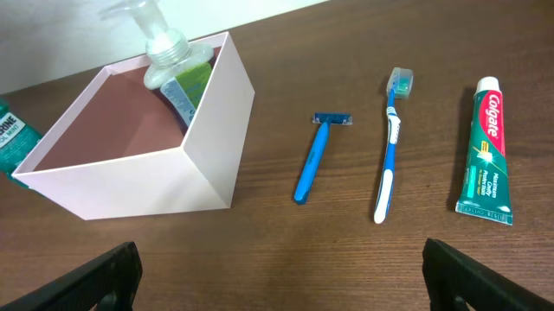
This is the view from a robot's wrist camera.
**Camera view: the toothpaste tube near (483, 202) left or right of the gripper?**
For the toothpaste tube near (483, 202), it's right.

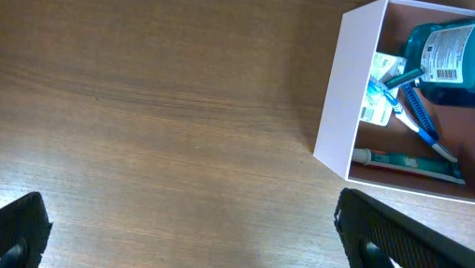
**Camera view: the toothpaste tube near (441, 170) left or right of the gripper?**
For the toothpaste tube near (441, 170), it's right.

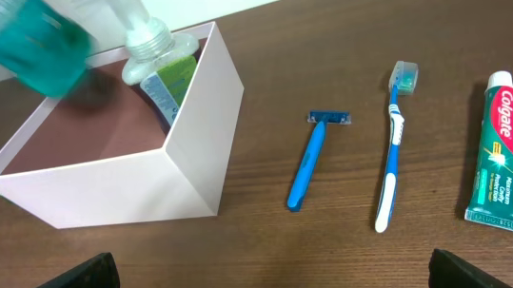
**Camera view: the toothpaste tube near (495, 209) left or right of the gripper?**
For the toothpaste tube near (495, 209), it's right.

